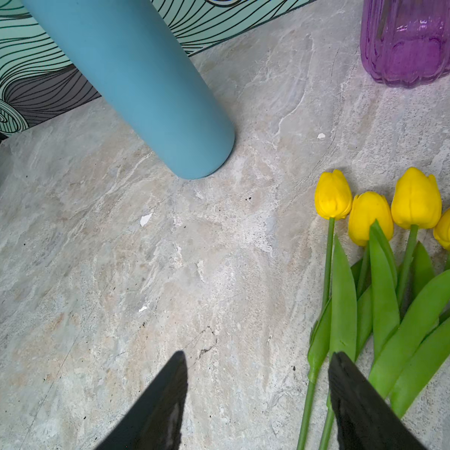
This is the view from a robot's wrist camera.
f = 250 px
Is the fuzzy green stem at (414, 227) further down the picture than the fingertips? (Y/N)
N.

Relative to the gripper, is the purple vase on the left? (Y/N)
N.

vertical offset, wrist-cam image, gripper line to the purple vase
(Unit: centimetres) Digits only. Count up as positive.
12.7

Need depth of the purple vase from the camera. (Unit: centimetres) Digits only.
23.1

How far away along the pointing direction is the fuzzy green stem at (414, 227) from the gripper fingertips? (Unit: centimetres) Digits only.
11.6

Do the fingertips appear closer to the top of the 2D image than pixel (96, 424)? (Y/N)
Y.

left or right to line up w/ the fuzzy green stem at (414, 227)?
right

